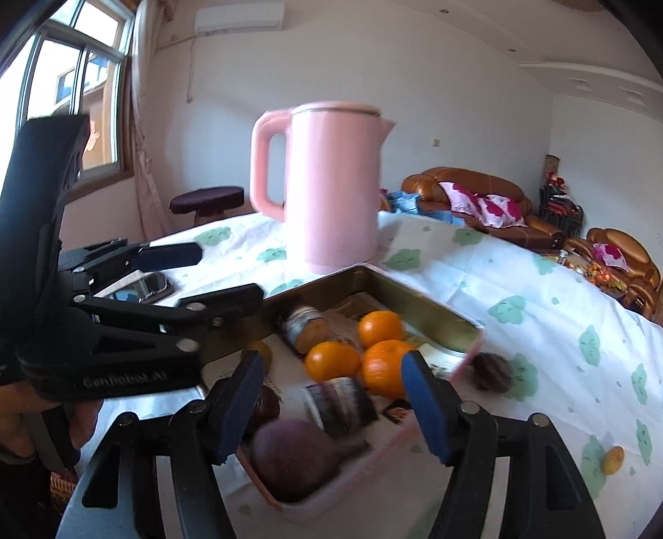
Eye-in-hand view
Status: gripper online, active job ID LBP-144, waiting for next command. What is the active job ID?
The active job ID is LBP-144.
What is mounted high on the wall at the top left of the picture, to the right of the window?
It is a white air conditioner.
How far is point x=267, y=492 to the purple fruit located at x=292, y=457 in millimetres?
22mm
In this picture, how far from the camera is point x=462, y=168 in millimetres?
2695mm
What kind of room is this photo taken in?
It looks like a living room with brown sofas.
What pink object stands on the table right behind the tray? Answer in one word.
Kettle
